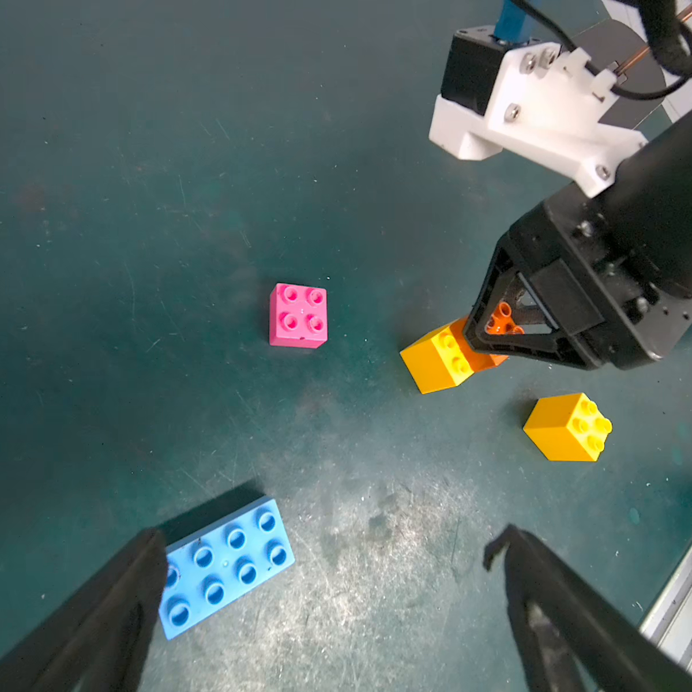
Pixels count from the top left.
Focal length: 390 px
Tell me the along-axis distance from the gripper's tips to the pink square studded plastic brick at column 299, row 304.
14.9 centimeters

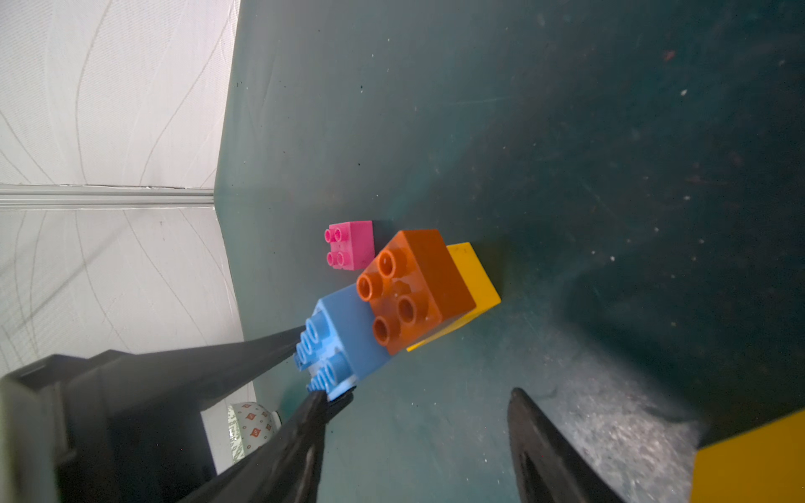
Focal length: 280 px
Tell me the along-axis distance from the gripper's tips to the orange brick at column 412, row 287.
1.7 centimeters

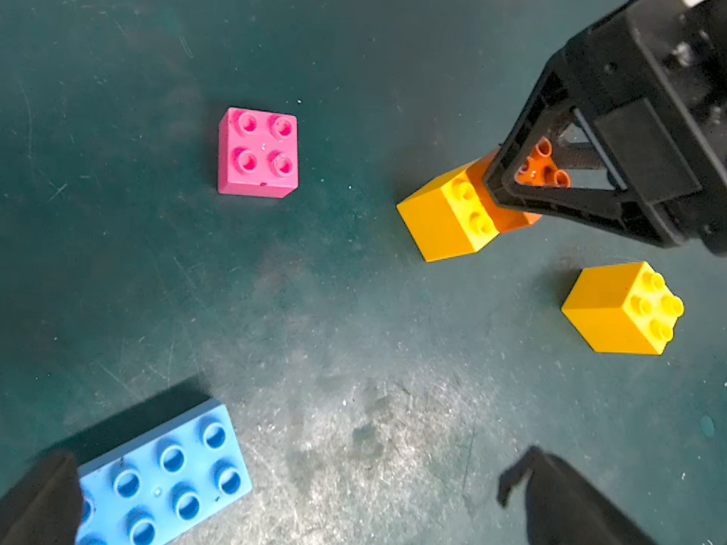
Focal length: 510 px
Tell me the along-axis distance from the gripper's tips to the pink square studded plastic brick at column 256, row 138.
14.1 centimeters

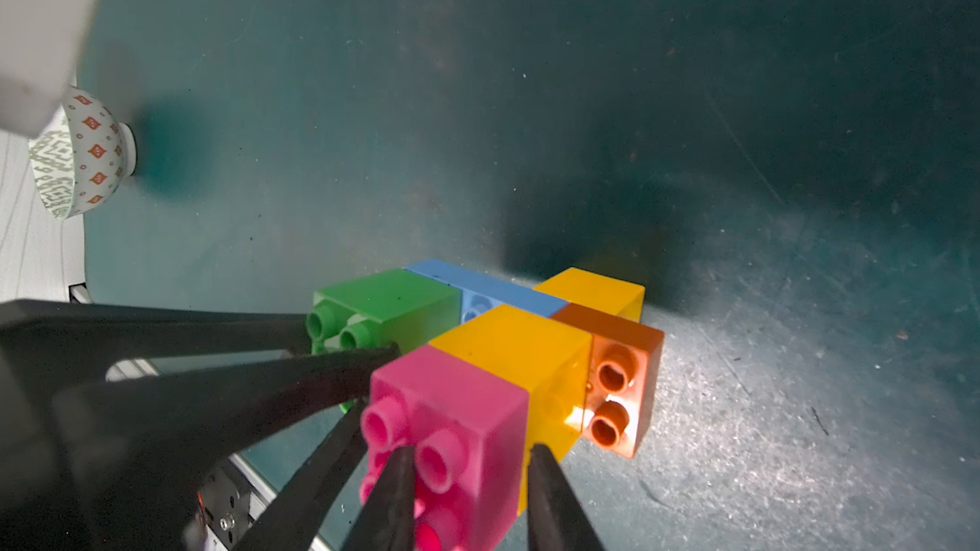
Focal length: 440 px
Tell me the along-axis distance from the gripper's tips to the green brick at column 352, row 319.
4.9 centimeters

